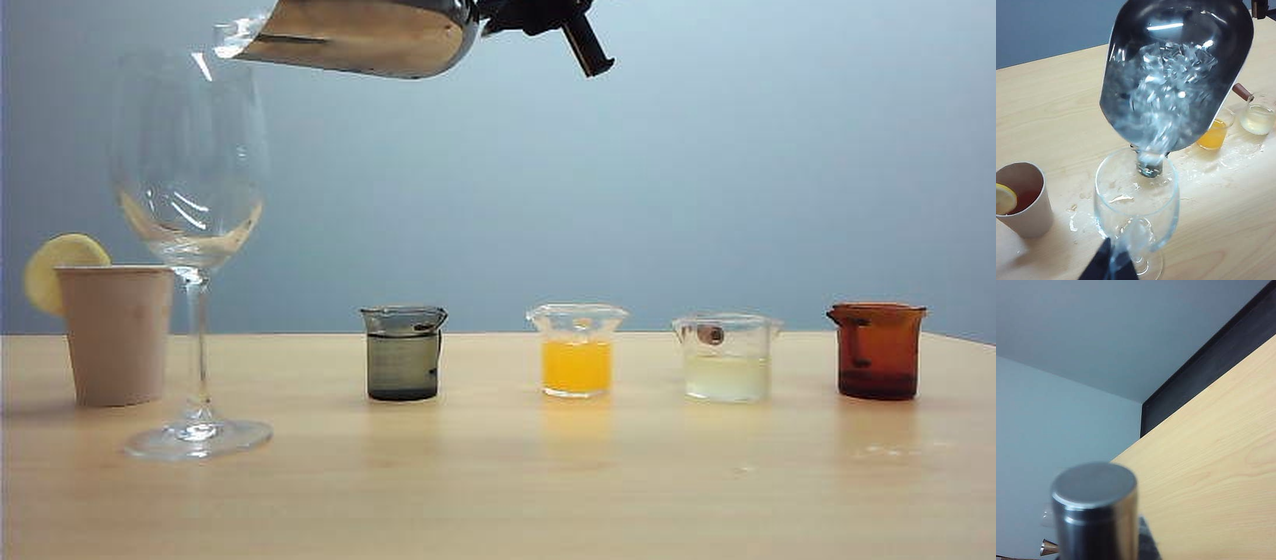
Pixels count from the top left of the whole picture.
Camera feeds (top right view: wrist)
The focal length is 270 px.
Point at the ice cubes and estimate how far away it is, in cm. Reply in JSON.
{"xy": [1161, 96], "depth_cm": 22.5}
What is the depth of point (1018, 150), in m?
0.485
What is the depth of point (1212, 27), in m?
0.240
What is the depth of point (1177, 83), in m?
0.228
